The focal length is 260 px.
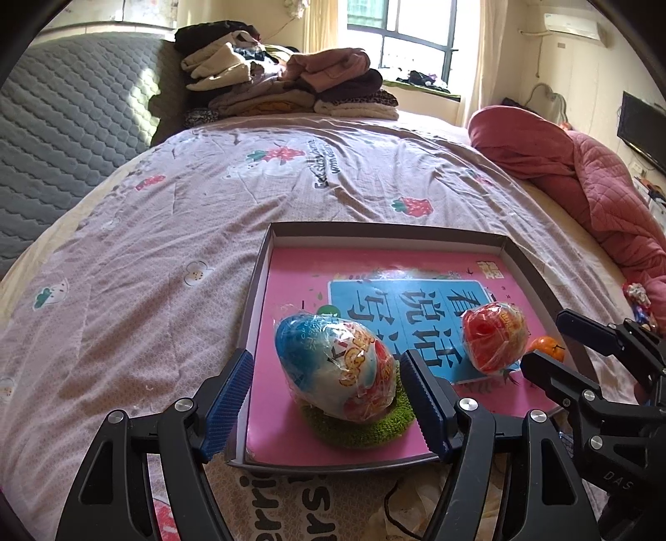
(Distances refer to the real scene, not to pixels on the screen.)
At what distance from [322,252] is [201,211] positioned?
0.187 m

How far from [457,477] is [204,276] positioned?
0.247m

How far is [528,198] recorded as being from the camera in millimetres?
413

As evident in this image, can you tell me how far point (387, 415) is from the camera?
0.134 metres

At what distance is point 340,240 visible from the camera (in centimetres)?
27.2

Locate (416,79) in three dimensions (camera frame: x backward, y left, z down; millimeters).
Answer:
(-2035, -965, -2277)

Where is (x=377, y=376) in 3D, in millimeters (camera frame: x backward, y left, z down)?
(-116, -23, 44)

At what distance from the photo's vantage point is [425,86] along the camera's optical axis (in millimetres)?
2036

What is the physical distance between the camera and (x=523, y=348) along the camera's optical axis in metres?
0.146

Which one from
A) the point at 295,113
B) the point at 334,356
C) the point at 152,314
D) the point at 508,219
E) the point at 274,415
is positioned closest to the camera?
the point at 334,356

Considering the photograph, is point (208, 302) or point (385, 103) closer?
point (208, 302)

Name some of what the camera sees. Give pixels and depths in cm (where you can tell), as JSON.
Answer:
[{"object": "pink book", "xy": [300, 283], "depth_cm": 23.5}, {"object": "green crocheted ring", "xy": [362, 429]}, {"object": "bedspread", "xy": [125, 271], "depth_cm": 22.6}, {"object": "shallow tray", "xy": [396, 233], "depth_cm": 27.3}, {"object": "blue-and-white toy egg", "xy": [333, 371], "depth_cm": 11.0}, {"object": "rumpled red quilt", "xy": [583, 167]}]

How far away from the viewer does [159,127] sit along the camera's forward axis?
2.286ft

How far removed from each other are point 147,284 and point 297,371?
0.201 meters

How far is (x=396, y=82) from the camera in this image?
6.461 feet

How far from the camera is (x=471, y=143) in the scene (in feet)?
2.259

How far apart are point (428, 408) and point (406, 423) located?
6.5cm

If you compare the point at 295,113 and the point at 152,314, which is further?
the point at 295,113
